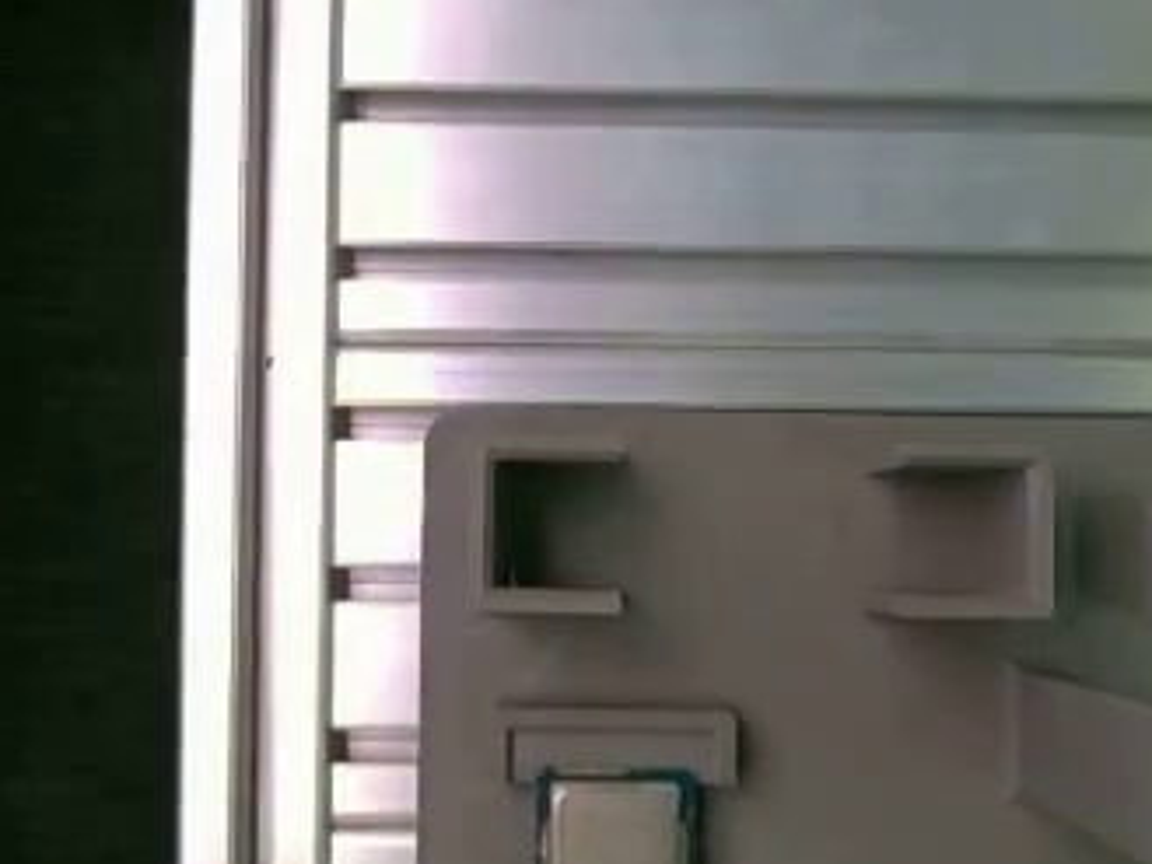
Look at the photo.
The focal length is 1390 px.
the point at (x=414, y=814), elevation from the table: 0.000 m
